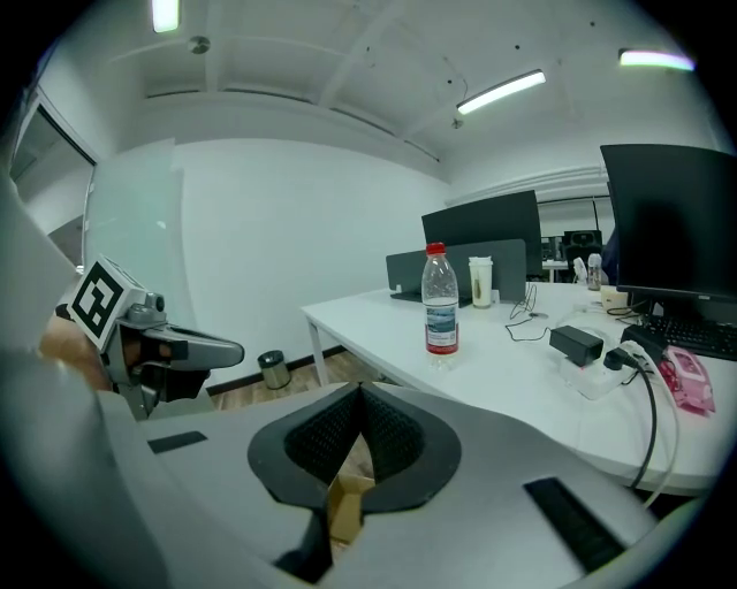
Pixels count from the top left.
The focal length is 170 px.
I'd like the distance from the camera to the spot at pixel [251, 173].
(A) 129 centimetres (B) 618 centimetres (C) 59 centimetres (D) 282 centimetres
A
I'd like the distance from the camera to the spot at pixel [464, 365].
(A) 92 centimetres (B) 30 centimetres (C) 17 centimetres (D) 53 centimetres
B
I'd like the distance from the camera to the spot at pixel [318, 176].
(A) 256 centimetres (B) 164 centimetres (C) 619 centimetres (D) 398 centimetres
B
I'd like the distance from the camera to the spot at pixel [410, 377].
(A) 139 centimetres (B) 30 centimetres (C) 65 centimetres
B
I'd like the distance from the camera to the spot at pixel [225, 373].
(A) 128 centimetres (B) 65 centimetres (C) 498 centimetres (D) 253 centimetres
A
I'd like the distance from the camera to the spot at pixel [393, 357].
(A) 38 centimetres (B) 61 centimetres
A
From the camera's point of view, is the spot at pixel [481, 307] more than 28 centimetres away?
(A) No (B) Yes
B
